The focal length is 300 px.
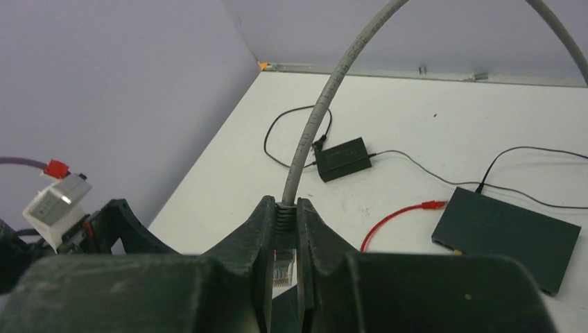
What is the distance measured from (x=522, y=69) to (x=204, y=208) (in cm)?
74.8

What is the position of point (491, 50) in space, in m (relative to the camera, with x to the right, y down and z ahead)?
(0.397, -0.229, 0.591)

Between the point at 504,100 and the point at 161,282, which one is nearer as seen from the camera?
the point at 161,282

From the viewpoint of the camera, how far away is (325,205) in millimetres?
604

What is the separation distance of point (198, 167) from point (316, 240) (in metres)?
0.79

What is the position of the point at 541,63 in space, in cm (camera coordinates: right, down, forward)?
(47.2, -19.3, 56.0)

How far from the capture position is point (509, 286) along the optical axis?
0.103 ft

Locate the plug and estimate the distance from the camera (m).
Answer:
(281, 265), 0.131 m

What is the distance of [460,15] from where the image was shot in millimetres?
563

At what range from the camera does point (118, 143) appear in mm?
727

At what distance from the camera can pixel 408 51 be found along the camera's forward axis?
69.2 centimetres

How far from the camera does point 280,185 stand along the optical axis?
680mm

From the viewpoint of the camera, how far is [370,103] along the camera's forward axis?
0.71 metres

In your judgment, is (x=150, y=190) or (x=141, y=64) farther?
(x=150, y=190)

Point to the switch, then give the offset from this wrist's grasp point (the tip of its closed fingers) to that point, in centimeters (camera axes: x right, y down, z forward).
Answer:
(506, 236), offset (31.1, 8.2, 27.7)

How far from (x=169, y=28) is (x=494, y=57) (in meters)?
0.75

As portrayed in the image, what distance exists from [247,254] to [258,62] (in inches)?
40.27

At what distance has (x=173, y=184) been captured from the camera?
871 millimetres
